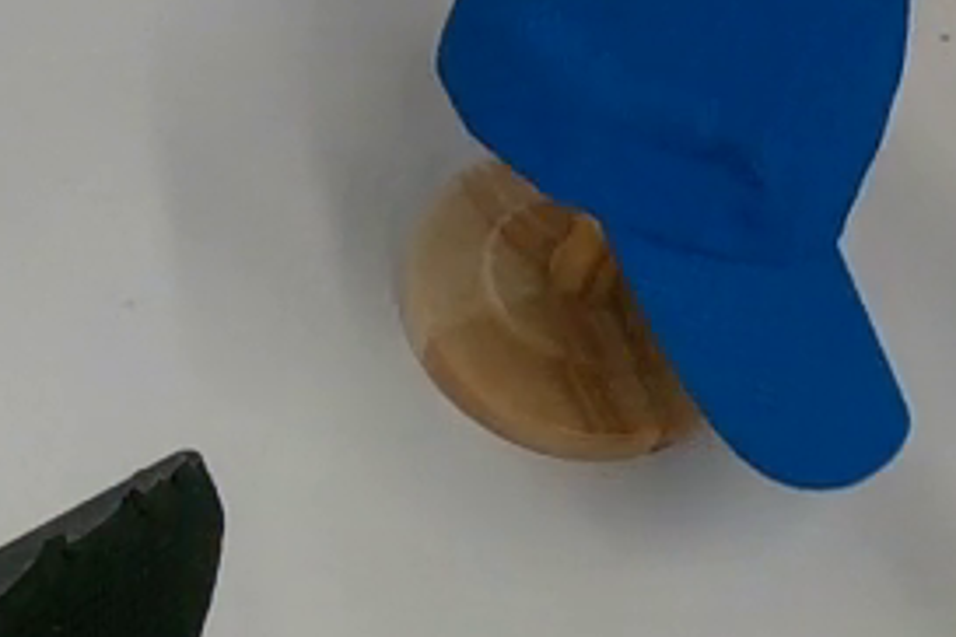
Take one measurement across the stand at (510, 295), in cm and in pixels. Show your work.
Physical span ≈ 14.1 cm
Edge pixels: (452, 185), (597, 461)
Span in pixels = √((597 - 452)² + (461 - 185)²) = 312 px
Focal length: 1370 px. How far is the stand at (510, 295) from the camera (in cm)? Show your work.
Distance = focal length × physical span / span in pixels = 1370 × 14.1 / 312 = 61.9 cm
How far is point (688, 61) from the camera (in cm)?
41.8
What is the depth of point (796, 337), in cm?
48.5
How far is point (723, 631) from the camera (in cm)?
54.4
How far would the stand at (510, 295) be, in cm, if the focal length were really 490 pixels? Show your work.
Distance = focal length × physical span / span in pixels = 490 × 14.1 / 312 = 22.1 cm
